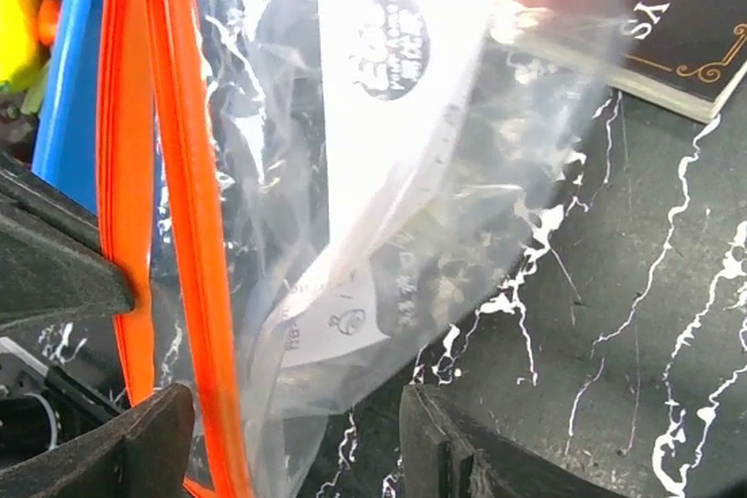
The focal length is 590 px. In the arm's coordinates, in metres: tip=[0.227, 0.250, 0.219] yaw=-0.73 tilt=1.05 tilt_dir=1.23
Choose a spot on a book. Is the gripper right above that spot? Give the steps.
Book: at (694, 37)
Where the gripper would land: (510, 374)
Gap right in the picture ~ 0.092 m
Gap up in the picture ~ 0.154 m
Picture right, in the arm's axes = (cos(yaw), sin(yaw)) = (cos(-0.73), sin(-0.73)) = (0.745, -0.667)
Picture up, in the arm's axes = (-sin(yaw), cos(yaw)) = (0.667, 0.745)
Move = gap right * picture right + gap up * picture up = 0.092 * (0.745, -0.667) + 0.154 * (0.667, 0.745) = (0.171, 0.053) m
Target = tip + move = (0.227, 0.250) + (0.171, 0.053) = (0.398, 0.303) m
Length of the move = sqrt(0.171**2 + 0.053**2) = 0.179 m
Lined up (within 0.02 m)? 0.179 >= 0.02, so no
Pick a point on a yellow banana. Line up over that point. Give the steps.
Yellow banana: at (8, 52)
Where the gripper would land: (510, 374)
Gap right in the picture ~ -0.260 m
Gap up in the picture ~ 0.196 m
Picture right, in the arm's axes = (cos(yaw), sin(yaw)) = (cos(-0.73), sin(-0.73)) = (0.745, -0.667)
Picture up, in the arm's axes = (-sin(yaw), cos(yaw)) = (0.667, 0.745)
Move = gap right * picture right + gap up * picture up = -0.260 * (0.745, -0.667) + 0.196 * (0.667, 0.745) = (-0.063, 0.319) m
Target = tip + move = (0.227, 0.250) + (-0.063, 0.319) = (0.164, 0.569) m
Length of the move = sqrt((-0.063)**2 + 0.319**2) = 0.325 m
Lined up to begin with (within 0.02 m)? 0.325 >= 0.02, so no
